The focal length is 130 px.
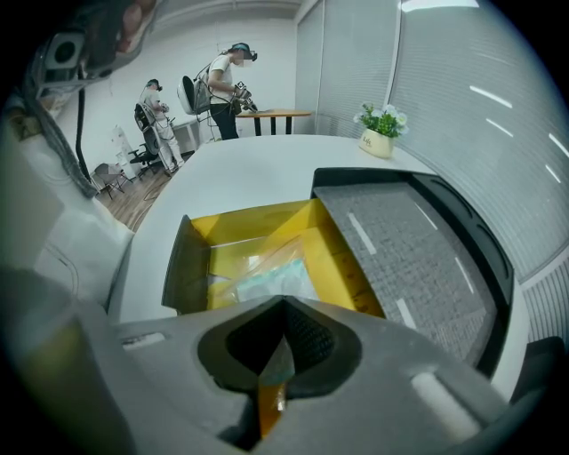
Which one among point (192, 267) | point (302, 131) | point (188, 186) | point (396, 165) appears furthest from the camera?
point (302, 131)

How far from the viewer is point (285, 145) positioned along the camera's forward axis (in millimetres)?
394

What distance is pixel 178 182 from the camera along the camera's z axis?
0.261 metres

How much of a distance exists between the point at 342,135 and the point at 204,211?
147.2 centimetres

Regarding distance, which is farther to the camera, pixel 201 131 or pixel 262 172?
pixel 201 131

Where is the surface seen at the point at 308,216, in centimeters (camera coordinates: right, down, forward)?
(2.6, -1.4, 14.8)

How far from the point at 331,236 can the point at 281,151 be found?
31.3 centimetres

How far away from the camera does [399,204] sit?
11.2cm

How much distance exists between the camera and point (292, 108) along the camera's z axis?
2.140m

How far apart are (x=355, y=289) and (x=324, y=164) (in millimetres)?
285

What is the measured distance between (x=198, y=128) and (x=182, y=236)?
3.408 metres

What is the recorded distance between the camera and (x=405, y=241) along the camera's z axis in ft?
0.276

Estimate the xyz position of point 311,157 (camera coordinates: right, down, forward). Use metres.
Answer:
(0.070, -0.190, 0.329)

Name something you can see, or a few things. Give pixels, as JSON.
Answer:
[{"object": "clear-wrapped packet", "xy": [267, 275]}]

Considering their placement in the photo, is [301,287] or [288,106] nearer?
[301,287]

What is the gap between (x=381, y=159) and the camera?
375mm

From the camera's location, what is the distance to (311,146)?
0.397 meters

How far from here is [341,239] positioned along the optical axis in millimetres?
154
